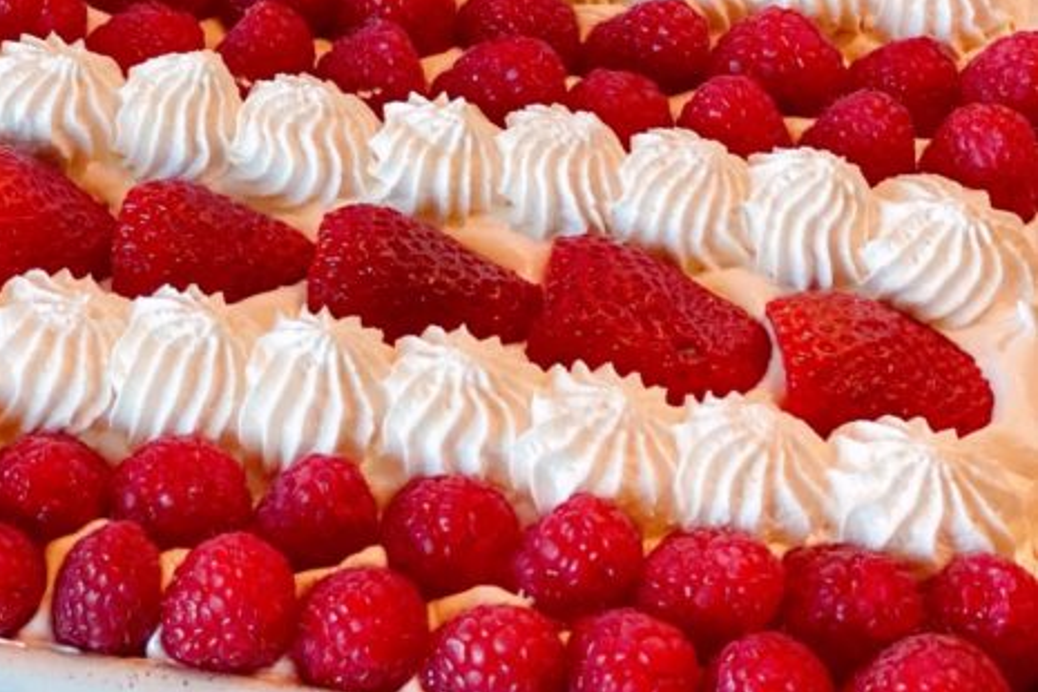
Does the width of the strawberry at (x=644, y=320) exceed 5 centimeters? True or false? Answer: False
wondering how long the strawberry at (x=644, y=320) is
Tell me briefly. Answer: Tip to tip, the strawberry at (x=644, y=320) measures about 4.4 centimeters.
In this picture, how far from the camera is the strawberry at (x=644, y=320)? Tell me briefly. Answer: The strawberry at (x=644, y=320) lies at roughly 80.8 centimeters from the camera.
